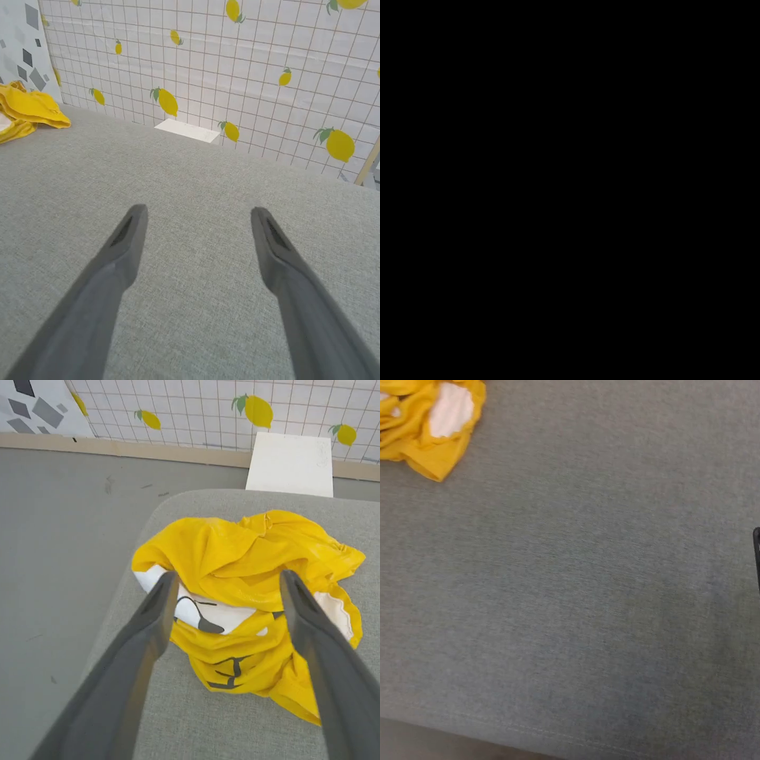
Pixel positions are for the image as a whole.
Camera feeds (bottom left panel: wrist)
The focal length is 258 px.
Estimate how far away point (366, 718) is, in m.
0.054
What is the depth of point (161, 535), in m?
0.235
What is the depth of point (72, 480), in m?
0.930
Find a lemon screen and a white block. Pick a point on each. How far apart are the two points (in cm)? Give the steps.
Lemon screen: at (357, 417), depth: about 68.4 cm
White block: at (290, 465), depth: about 70.5 cm
Difference in the image plane: about 21.8 cm
Depth difference = 70.5 - 68.4 = 2.1 cm
Total distance = sqrt(difference in the image plane^2 + depth difference^2) = sqrt(21.8^2 + 2.1^2) = 21.9 cm
